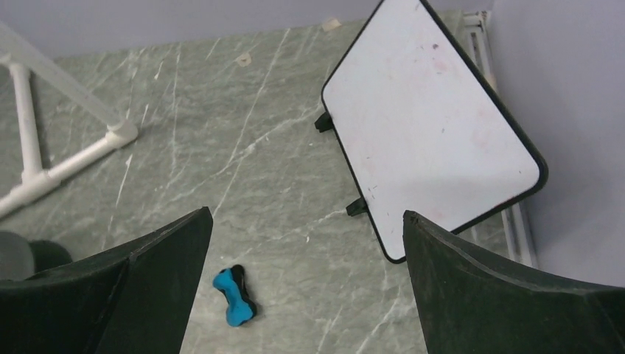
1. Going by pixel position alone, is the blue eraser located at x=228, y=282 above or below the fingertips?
below
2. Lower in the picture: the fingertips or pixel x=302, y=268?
pixel x=302, y=268
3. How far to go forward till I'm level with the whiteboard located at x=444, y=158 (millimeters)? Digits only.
151
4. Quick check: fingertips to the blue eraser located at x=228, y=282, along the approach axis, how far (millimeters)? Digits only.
83
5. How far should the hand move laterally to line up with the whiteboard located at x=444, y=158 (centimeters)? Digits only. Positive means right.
13.8
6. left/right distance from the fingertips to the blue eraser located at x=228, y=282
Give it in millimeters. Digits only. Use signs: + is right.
-114
